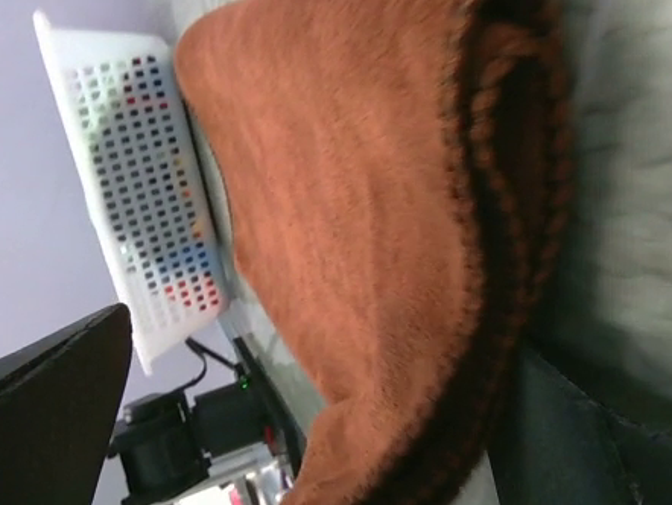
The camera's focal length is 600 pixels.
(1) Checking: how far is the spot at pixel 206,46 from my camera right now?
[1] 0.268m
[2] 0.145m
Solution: 1
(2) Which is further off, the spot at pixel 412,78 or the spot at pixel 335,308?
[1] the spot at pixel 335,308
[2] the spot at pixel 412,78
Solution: 1
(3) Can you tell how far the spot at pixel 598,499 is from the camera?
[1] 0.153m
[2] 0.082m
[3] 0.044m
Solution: 2
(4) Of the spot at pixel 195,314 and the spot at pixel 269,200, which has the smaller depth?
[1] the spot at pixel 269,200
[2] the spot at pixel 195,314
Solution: 1
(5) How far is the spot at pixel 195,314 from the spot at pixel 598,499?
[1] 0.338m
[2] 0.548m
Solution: 2
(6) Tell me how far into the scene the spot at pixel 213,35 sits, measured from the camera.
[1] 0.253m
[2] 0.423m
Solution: 1
